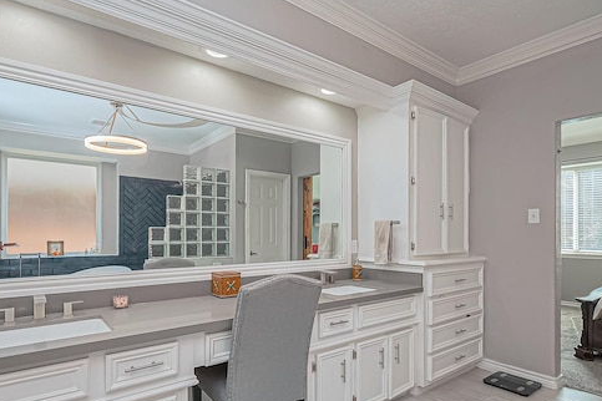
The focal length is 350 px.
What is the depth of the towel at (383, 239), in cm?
277.3
